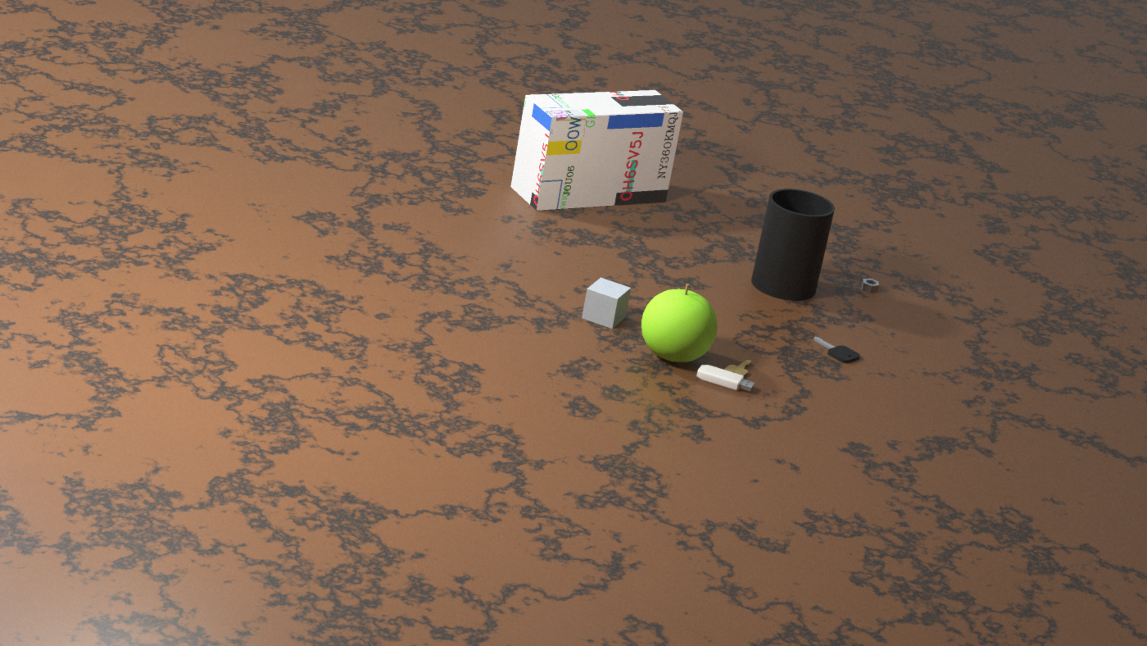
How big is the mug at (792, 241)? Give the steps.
Physical size ≈ 11.4 cm
Edge pixels: (780, 298), (804, 191)
Apparent size = √((804 − 780)² + (298 − 191)²) = 110 px
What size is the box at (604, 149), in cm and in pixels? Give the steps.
Physical size ≈ 17.2 cm
Edge pixels: (516, 153), (676, 147)
Apparent size = √((676 − 516)² + (153 − 147)²) = 160 px
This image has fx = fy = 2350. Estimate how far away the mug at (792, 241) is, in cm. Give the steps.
Depth = focal length × physical size ÷ apparent size = 2350 × 11.4 ÷ 110 = 243.5 cm
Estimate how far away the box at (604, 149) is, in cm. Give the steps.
Depth = focal length × physical size ÷ apparent size = 2350 × 17.2 ÷ 160 = 252.6 cm
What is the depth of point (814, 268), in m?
2.343
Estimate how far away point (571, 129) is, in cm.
242.1
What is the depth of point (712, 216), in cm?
251.2
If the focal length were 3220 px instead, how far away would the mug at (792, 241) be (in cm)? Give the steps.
Depth = focal length × physical size ÷ apparent size = 3220 × 11.4 ÷ 110 = 333.7 cm
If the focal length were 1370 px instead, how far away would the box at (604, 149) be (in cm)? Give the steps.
Depth = focal length × physical size ÷ apparent size = 1370 × 17.2 ÷ 160 = 147.3 cm
